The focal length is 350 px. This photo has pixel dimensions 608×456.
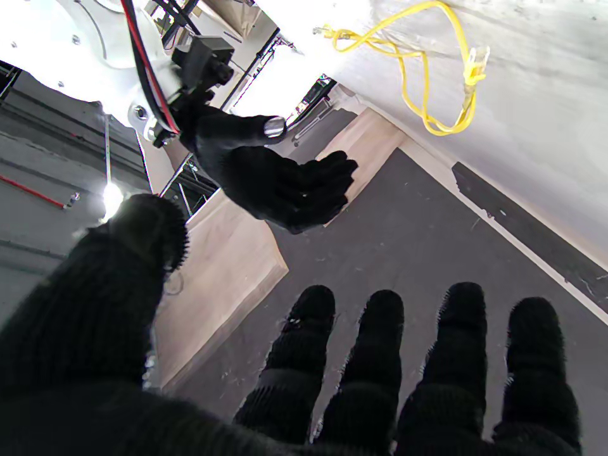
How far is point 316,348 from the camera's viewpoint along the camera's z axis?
118 mm

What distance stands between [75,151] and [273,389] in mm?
4121

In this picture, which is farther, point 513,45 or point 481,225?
point 481,225

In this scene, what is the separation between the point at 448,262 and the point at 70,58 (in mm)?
647

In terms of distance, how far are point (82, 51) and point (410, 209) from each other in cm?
66.0

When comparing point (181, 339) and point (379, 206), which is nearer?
point (379, 206)

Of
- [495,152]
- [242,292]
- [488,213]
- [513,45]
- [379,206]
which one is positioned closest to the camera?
[513,45]

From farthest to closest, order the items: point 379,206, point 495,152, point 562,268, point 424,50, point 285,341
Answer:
point 379,206 > point 562,268 > point 495,152 > point 424,50 > point 285,341

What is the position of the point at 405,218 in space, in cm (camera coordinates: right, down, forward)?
(23.6, -2.3, 78.3)

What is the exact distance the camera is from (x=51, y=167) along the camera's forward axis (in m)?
3.20

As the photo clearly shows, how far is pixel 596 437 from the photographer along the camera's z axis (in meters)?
0.44

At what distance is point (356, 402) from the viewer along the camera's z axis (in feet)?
0.33

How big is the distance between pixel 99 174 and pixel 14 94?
114.3 centimetres

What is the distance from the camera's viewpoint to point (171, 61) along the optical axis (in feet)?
1.00

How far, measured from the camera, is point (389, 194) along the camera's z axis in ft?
2.75

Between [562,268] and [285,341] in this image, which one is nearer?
[285,341]

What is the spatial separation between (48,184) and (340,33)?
132.93 inches

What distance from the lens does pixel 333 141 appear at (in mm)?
1013

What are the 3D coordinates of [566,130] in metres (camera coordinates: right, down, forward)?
(0.230, -0.086, 0.283)

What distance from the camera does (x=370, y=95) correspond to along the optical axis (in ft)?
2.56

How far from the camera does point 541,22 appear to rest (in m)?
0.20

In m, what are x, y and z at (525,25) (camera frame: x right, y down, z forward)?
(0.146, -0.134, 0.216)

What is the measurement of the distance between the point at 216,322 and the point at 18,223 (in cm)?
244.4
